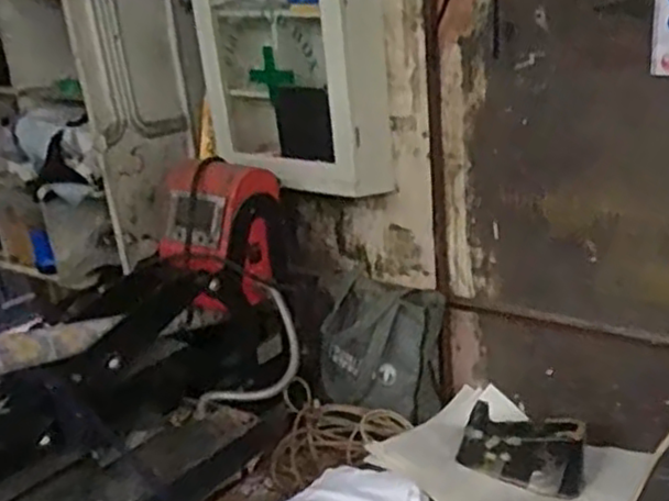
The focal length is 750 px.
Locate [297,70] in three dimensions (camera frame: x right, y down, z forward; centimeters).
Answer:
(-4.9, -28.2, 125.7)

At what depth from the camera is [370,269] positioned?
142.9 centimetres

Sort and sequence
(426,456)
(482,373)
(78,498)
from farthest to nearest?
(482,373)
(426,456)
(78,498)

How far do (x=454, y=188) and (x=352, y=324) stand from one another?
0.286m

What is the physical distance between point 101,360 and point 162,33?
1.932ft

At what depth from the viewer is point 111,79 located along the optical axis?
4.431ft

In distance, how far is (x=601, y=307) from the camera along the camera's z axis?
3.773 ft

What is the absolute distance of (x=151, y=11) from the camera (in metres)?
1.367

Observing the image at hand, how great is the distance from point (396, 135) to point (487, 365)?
43.5 cm

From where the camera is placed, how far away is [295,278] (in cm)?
147.2

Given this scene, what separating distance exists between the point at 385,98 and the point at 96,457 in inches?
27.55

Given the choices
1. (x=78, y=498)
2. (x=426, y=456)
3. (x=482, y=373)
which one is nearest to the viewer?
(x=78, y=498)

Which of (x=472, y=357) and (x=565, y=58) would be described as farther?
(x=472, y=357)

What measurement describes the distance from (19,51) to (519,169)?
842 millimetres

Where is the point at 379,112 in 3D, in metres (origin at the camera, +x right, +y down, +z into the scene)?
(0.080, -0.225, 1.270)

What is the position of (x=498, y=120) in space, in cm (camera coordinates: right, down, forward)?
(26.1, -20.4, 117.5)

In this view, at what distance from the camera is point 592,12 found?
3.399 feet

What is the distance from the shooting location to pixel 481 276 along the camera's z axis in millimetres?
1280

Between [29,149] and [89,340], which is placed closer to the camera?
[89,340]

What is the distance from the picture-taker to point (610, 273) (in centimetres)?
113.2

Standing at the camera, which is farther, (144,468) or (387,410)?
(387,410)

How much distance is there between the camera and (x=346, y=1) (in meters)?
1.166

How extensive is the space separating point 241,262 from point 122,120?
34.4cm
